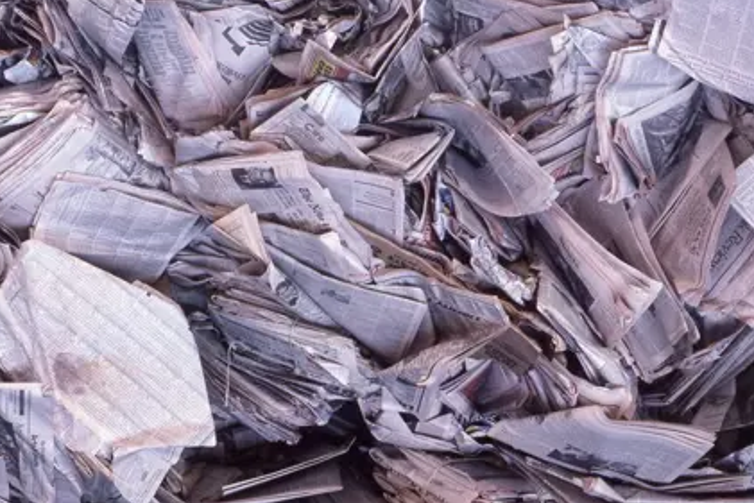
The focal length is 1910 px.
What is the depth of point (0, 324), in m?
4.030
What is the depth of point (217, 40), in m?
4.062
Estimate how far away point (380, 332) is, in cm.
419.0
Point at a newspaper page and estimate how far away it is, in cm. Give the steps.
Pixel: (97, 351)
Endpoints: (2, 285), (214, 435)
Size in the image = √((214 − 2)² + (435 − 285)²) = 260 px
Real size ≈ 55.6 cm
Depth = focal length × real size / size in the image = 1910 × 55.6 / 260 = 408.4 cm
